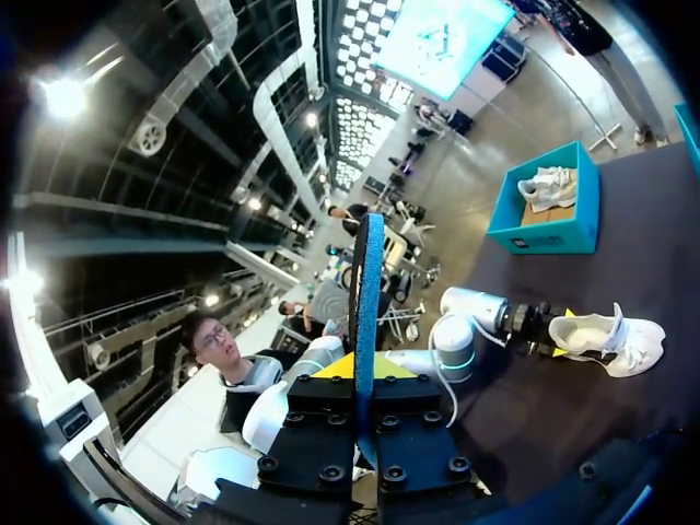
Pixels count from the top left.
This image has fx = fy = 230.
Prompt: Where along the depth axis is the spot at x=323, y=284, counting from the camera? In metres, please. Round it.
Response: approx. 3.3 meters

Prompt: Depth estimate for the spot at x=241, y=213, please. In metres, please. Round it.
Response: approx. 6.2 meters

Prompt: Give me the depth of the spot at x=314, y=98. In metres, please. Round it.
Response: approx. 5.5 meters

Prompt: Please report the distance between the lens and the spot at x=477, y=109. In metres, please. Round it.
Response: approx. 4.3 meters

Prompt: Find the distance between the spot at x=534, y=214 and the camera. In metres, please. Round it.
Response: approx. 0.7 meters

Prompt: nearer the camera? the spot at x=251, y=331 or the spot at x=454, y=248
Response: the spot at x=454, y=248

